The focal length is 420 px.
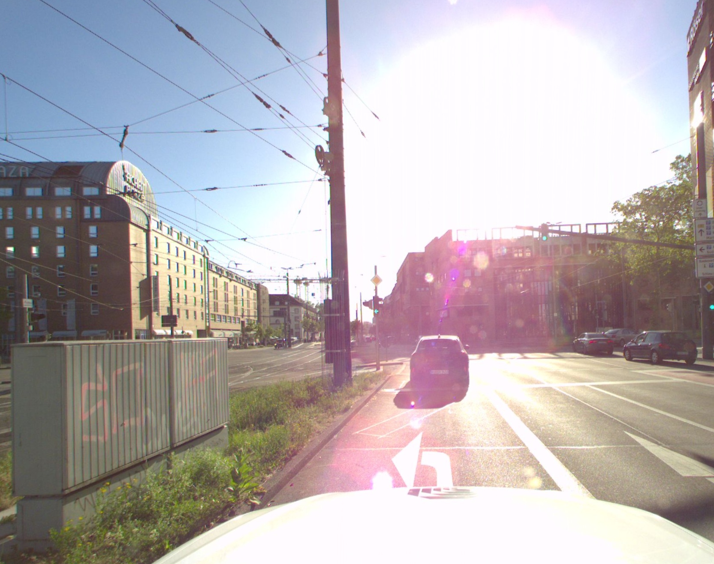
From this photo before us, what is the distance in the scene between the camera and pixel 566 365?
1663 centimetres

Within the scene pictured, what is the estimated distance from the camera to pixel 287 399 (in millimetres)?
9952

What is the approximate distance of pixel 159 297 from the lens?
250 ft

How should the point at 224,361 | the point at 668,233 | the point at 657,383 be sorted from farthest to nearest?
the point at 668,233
the point at 657,383
the point at 224,361

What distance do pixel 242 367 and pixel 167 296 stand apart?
190ft

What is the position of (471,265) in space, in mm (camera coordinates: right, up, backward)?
(20873, 2894, -72856)

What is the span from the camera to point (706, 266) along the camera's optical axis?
1745 cm

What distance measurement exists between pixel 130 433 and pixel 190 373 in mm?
988

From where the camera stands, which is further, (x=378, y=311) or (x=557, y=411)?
(x=378, y=311)

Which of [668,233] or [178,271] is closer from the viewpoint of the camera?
[668,233]

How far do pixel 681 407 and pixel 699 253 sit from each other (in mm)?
15592

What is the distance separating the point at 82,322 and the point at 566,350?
218 ft

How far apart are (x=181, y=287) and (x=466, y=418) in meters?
84.8

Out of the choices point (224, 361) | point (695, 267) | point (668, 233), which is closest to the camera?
point (224, 361)

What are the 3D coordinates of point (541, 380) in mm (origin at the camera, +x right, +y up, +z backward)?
(5676, -2972, -11705)

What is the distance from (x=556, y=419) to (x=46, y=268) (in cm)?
7806

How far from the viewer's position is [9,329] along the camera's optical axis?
63.8 m

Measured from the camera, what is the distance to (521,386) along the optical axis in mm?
10394

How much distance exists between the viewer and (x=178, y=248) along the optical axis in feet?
278

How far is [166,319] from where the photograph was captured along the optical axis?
70490 millimetres

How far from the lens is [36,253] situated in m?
69.3

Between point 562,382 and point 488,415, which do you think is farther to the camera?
point 562,382

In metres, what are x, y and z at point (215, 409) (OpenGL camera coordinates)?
(-1.62, -1.52, -5.21)
